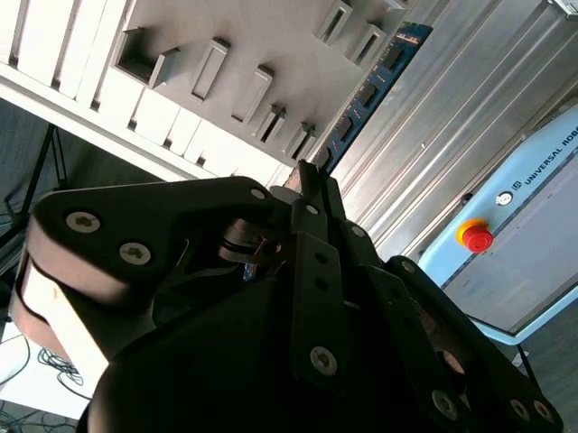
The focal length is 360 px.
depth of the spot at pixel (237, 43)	329 millimetres
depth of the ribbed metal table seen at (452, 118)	372 millimetres
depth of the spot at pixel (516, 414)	80 millimetres
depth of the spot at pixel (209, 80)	339 millimetres
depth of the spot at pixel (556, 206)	393 millimetres
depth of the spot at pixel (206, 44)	329 millimetres
